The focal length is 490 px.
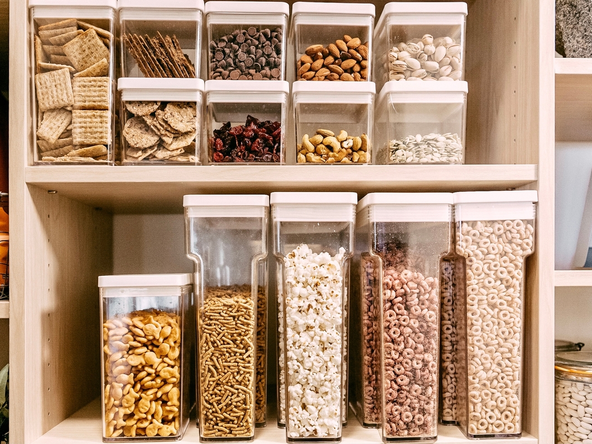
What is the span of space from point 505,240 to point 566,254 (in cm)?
38

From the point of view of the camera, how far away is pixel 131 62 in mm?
876

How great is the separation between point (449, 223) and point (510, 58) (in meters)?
0.37

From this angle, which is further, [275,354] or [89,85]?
[275,354]

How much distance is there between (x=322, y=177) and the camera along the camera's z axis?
0.84 m

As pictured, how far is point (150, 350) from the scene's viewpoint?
2.74 feet

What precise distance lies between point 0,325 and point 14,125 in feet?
2.13

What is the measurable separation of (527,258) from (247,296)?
0.50m

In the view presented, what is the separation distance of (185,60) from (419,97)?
43 cm

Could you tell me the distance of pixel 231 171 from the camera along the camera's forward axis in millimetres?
829

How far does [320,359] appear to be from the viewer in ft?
2.68

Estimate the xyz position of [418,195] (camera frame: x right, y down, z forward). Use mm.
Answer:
(209, -46, 835)

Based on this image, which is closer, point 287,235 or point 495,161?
point 287,235

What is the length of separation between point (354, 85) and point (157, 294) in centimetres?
51

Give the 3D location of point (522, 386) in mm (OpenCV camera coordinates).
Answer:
(409, 297, 884)

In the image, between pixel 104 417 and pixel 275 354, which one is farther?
pixel 275 354

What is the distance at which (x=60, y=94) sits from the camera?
32.5 inches

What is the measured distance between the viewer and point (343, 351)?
85 cm

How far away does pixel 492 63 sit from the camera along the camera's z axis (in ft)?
3.37

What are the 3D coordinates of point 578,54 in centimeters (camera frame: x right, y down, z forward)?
(55, -32, 95)

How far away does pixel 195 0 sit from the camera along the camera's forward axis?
86 centimetres
